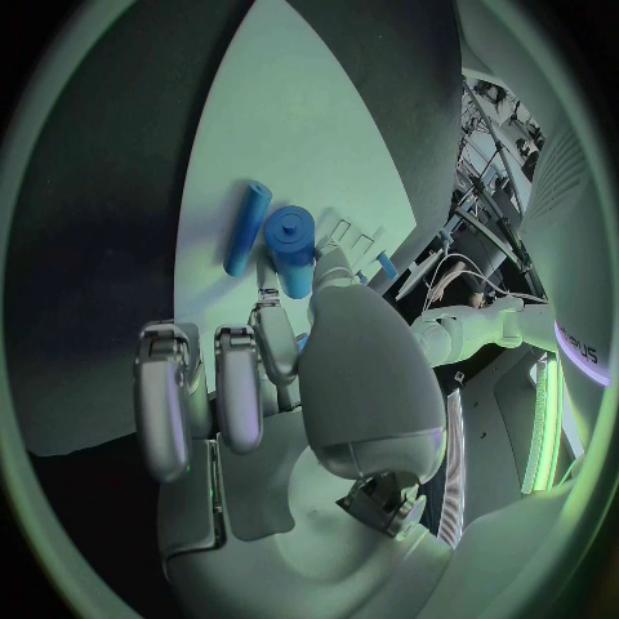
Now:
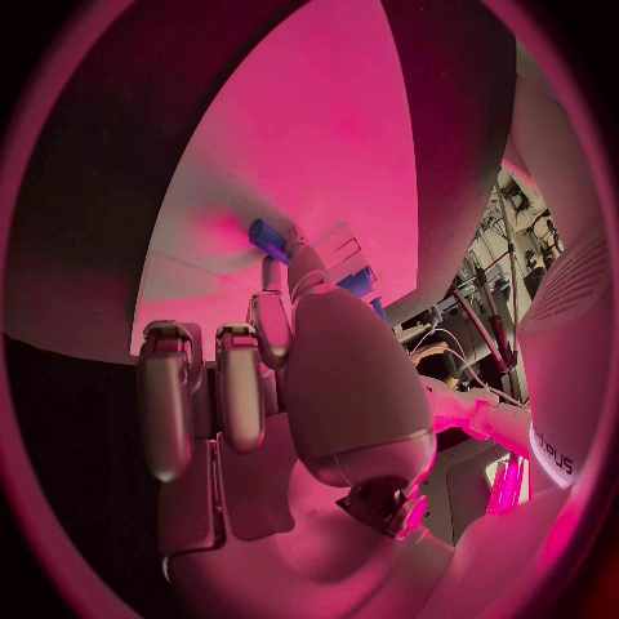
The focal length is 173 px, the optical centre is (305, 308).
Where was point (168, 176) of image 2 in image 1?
[172, 253]
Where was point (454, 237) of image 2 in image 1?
[439, 165]
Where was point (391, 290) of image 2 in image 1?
[393, 240]
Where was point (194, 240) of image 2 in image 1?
[209, 288]
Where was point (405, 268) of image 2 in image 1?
[400, 215]
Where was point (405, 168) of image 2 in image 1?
[371, 135]
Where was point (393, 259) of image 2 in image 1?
[386, 213]
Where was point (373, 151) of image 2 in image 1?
[336, 138]
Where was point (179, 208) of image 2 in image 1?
[190, 271]
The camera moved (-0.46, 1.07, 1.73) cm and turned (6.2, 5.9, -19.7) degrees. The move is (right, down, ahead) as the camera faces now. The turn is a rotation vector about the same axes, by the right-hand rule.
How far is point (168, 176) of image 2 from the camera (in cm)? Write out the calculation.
Match in image 1: (172, 253)
Lens distortion: too large to triangulate
Depth by eye ≈ 6.4 cm
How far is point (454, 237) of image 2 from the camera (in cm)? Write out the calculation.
Match in image 1: (439, 165)
Lens distortion: too large to triangulate
Depth by eye ≈ 20.8 cm
